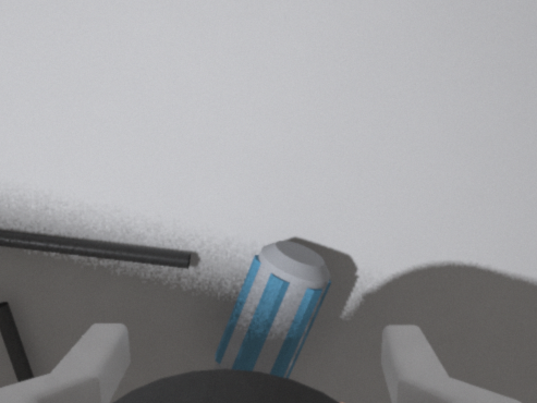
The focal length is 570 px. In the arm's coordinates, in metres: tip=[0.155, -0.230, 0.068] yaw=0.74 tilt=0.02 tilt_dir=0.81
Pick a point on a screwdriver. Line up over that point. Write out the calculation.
Screwdriver: at (275, 309)
Going straight down, the gripper lands at: (255, 334)
Gap right in the image ≈ 0.005 m
Gap up in the image ≈ 0.007 m
Image right, in the arm's axes = (cos(yaw), sin(yaw)) = (cos(0.74), sin(0.74)) = (0.738, 0.674)
Image up, in the arm's axes = (-sin(yaw), cos(yaw)) = (-0.674, 0.738)
Move = gap right × image right + gap up × image up = 0.005 × (0.738, 0.674) + 0.007 × (-0.674, 0.738) = (-0.001, 0.009) m
New position = tip + move = (0.155, -0.230) + (-0.001, 0.009) = (0.154, -0.221) m
Length of the move = √((-0.001)² + 0.009²) = 0.009 m
Lined up before moving (within 0.02 m)? 0.009 < 0.02, so yes
